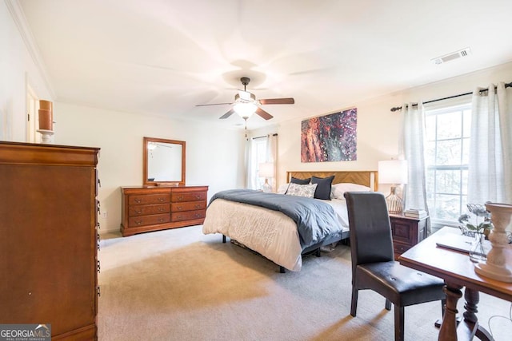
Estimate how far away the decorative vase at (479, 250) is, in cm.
122.0
